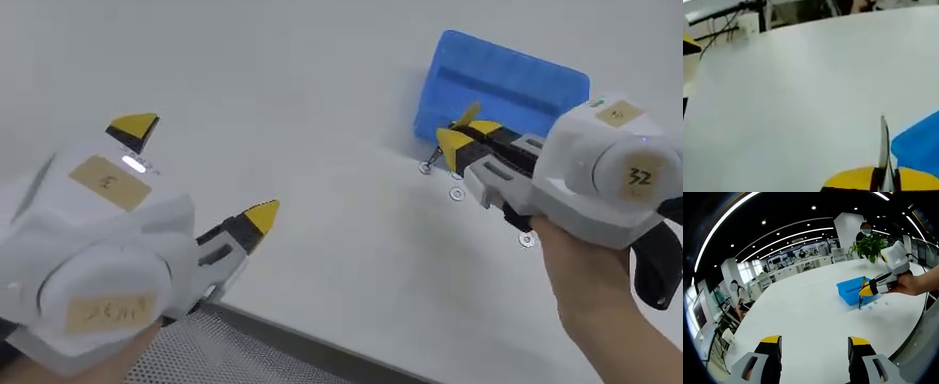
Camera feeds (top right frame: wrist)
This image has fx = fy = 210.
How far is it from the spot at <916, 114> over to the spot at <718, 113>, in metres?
roughly 0.299 m

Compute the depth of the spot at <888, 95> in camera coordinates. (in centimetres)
Around 29.4 cm.

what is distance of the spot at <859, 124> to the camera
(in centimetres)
The depth is 25.4 cm.

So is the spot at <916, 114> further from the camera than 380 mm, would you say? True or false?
false

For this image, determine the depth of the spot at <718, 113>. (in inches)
12.6 in.

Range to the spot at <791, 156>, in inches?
Maybe 9.0 in.

